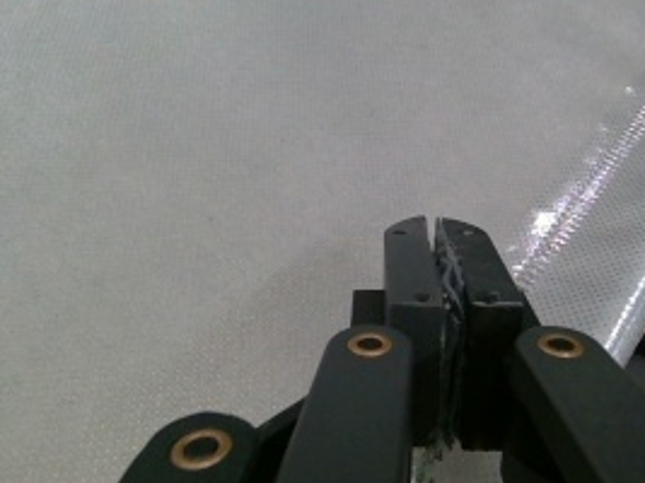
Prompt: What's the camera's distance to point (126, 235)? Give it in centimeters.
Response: about 12.3 centimeters

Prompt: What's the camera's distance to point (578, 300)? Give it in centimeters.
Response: about 9.9 centimeters

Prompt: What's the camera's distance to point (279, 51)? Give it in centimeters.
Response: about 15.4 centimeters

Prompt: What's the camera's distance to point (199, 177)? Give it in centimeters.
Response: about 13.1 centimeters

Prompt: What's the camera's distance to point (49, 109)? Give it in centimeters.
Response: about 14.0 centimeters

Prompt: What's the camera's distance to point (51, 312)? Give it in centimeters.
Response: about 11.3 centimeters

